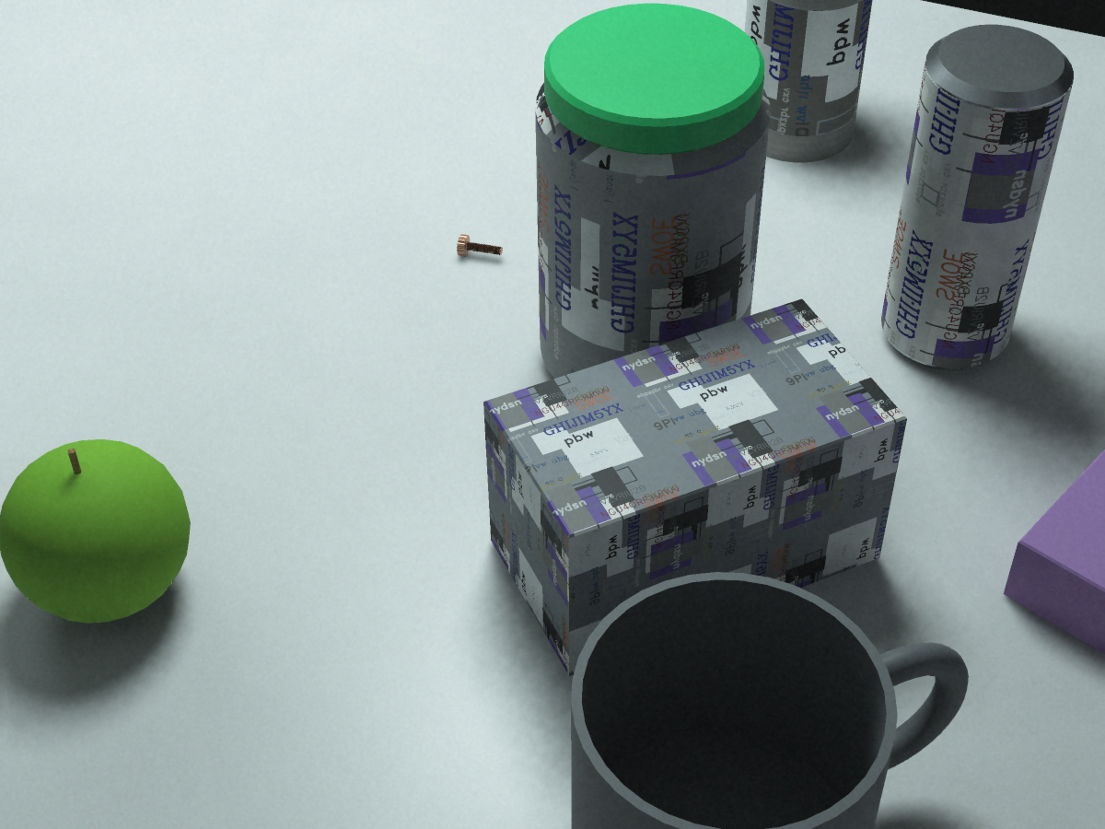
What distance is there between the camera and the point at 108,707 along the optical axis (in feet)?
1.85

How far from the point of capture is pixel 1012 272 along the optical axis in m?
0.64

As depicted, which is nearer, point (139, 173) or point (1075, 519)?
point (1075, 519)

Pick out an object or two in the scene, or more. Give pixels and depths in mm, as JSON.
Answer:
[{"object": "box", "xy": [691, 469], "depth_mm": 539}, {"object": "jar", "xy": [646, 180], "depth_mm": 574}]

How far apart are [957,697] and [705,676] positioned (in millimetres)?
78

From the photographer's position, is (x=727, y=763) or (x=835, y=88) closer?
(x=727, y=763)

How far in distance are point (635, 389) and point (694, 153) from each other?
85 millimetres

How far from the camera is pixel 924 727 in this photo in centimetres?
51.7

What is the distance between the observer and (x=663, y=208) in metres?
0.58

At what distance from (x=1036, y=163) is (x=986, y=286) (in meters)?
0.06

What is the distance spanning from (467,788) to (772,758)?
0.10 metres

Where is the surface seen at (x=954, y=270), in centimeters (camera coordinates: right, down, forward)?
(15.5, -5.6, 63.8)

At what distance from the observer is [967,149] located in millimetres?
601

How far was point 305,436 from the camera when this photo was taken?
655 millimetres

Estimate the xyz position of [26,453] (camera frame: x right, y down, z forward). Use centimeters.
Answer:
(-20.7, 1.5, 64.9)

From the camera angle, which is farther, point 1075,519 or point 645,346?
point 645,346

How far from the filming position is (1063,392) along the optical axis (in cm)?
66.8

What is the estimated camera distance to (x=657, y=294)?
0.61 m
